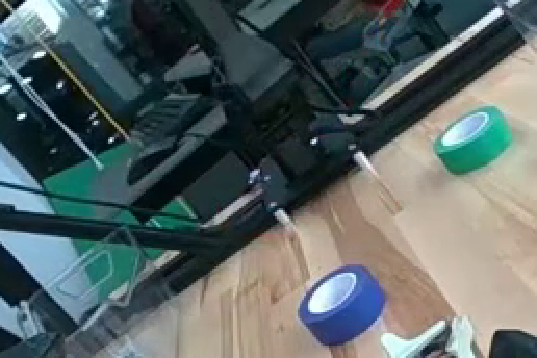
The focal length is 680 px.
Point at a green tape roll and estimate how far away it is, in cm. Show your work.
Pixel: (473, 140)
Edges: (440, 157), (507, 124)
Size in pixels = √((507 - 440)² + (157 - 124)²) = 75 px
Real size ≈ 5.8 cm
Depth = focal length × real size / size in pixels = 680 × 5.8 / 75 = 52.6 cm
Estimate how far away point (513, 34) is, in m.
0.719
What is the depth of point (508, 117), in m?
0.595
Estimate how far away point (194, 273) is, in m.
0.805
